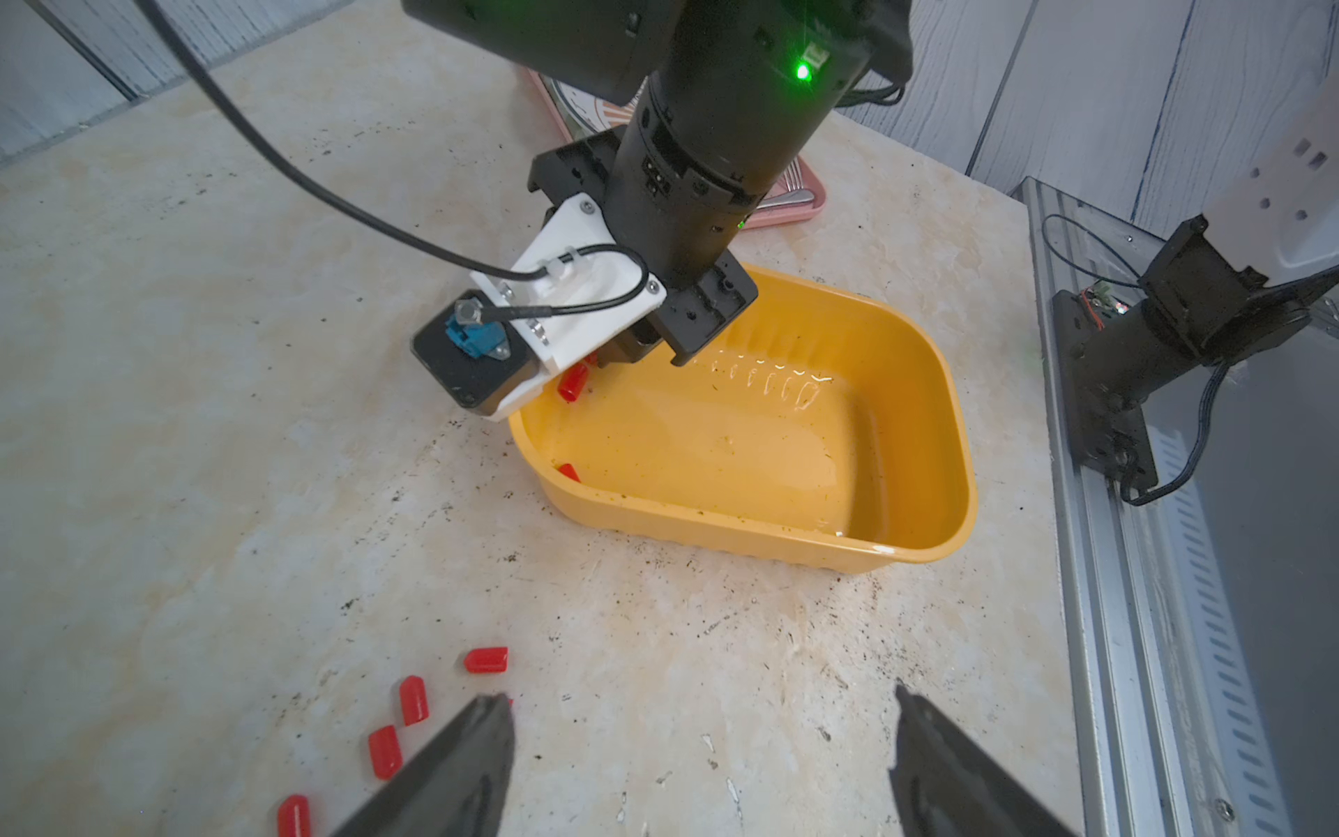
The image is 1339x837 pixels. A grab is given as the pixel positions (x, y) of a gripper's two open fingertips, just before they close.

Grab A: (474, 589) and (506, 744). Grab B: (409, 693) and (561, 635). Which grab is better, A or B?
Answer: B

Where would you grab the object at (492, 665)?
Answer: [[482, 703], [494, 621]]

